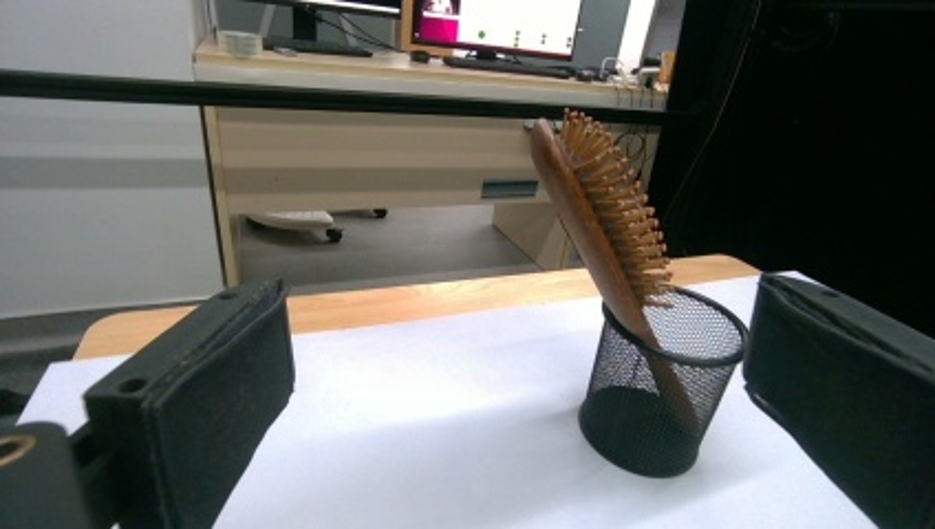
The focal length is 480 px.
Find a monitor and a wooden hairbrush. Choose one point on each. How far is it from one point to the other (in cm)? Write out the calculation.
Monitor: at (528, 27), depth ≈ 170.1 cm
Wooden hairbrush: at (583, 166), depth ≈ 23.0 cm
Offset across the image ≈ 81.5 cm
Depth offset = 170.1 - 23.0 = 147.1 cm
Straight-line distance = √(offset across the image² + depth offset²) = √(81.5² + 147.1²) = 168.2 cm
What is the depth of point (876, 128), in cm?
118.6
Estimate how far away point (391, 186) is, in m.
1.483
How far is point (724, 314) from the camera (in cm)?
31.3
